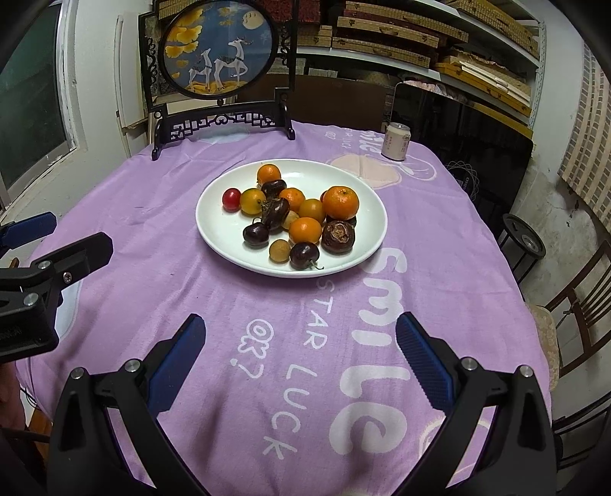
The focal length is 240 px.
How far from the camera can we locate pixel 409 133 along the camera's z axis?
48.6cm

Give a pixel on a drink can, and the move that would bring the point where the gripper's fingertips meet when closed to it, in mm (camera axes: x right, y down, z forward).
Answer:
[396, 142], offset (228, -296, 370)

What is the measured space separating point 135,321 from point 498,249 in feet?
1.75

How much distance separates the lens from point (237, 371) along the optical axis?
0.592ft

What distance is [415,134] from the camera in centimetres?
103.7

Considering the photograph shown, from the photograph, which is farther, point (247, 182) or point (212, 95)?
point (212, 95)

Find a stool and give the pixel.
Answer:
[523, 240]

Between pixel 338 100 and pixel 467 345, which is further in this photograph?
pixel 338 100

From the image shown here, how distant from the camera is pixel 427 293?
24.7 centimetres

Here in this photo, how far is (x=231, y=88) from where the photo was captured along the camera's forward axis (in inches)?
19.29

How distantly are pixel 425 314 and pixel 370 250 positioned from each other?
96 mm

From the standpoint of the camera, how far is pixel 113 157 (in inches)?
40.30

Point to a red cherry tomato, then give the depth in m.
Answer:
(231, 198), 0.312 m

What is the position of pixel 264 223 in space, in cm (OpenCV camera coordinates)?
(-4.6, -3.1, 28.1)

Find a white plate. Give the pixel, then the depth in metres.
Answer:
(214, 225), 0.290 metres

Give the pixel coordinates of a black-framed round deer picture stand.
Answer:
[220, 50]

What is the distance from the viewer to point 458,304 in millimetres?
235

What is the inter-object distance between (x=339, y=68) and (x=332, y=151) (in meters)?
0.90

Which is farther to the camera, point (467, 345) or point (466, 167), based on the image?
point (466, 167)

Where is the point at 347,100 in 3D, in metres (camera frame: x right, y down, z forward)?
(0.235, -0.780, 1.046)

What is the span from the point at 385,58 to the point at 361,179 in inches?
40.03

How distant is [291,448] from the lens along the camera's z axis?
0.13 meters
